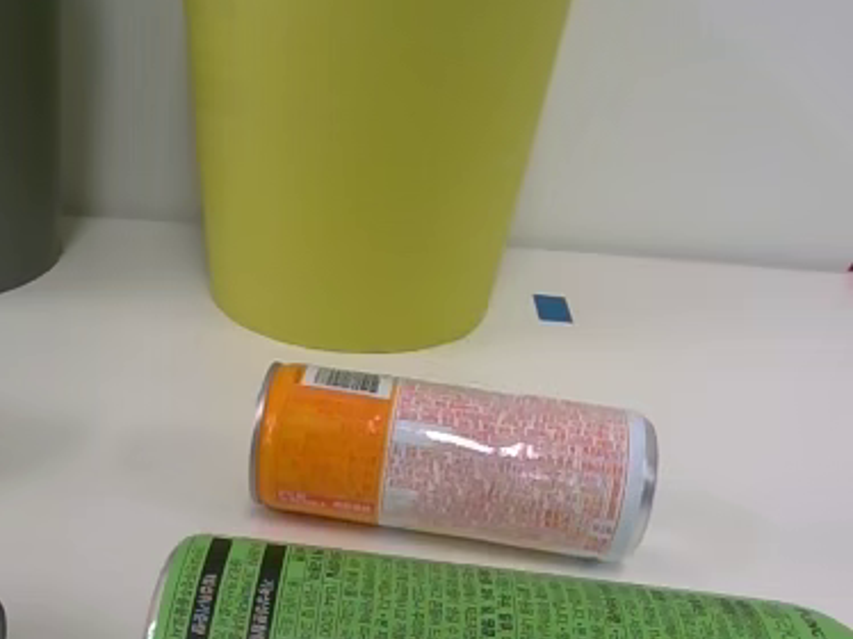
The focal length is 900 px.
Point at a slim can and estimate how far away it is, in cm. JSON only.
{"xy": [532, 471], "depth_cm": 29.1}
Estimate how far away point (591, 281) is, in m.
0.551
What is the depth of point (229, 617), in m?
0.196
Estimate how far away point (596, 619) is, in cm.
19.7
